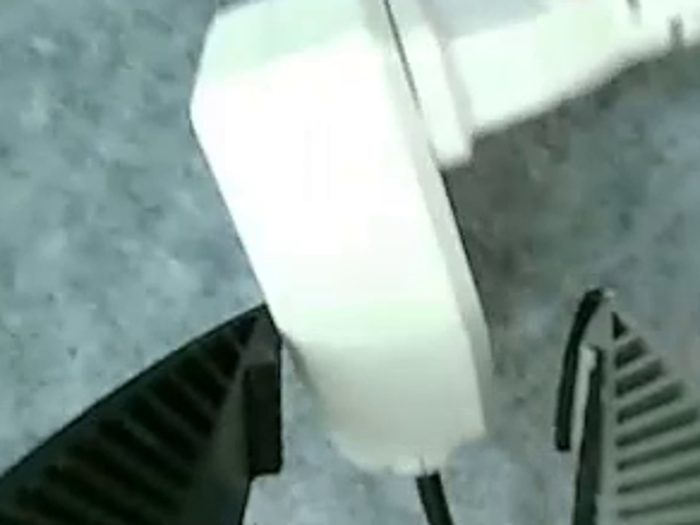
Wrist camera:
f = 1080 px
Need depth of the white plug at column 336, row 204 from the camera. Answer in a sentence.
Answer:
The white plug at column 336, row 204 appears at a camera distance of 0.108m.
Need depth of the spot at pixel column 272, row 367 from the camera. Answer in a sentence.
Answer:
The spot at pixel column 272, row 367 appears at a camera distance of 0.117m.
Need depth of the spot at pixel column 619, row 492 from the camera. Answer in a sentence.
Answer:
The spot at pixel column 619, row 492 appears at a camera distance of 0.097m.
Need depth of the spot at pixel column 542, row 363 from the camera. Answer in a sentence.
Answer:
The spot at pixel column 542, row 363 appears at a camera distance of 0.146m.
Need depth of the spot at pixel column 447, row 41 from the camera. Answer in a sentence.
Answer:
The spot at pixel column 447, row 41 appears at a camera distance of 0.105m.
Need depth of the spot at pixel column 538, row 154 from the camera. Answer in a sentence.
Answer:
The spot at pixel column 538, row 154 appears at a camera distance of 0.131m.
